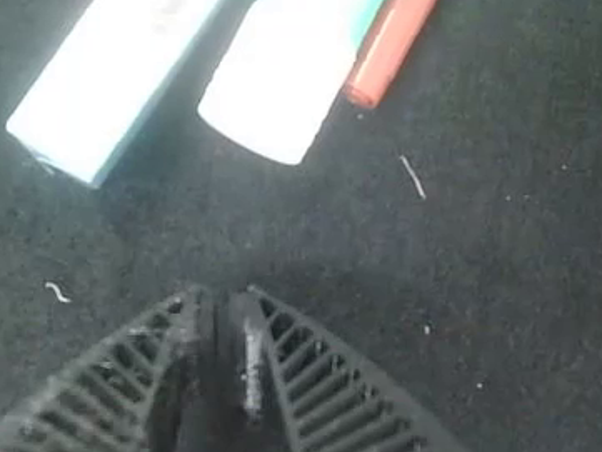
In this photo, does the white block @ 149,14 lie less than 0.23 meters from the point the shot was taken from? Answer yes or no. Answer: Yes
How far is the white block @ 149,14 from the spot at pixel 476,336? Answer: About 0.09 meters
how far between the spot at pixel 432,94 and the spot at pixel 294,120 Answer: About 0.04 meters
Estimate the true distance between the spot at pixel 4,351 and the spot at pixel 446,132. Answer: About 0.09 meters
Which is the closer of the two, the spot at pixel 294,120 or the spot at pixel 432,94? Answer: The spot at pixel 294,120
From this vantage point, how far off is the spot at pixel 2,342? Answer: About 0.13 meters
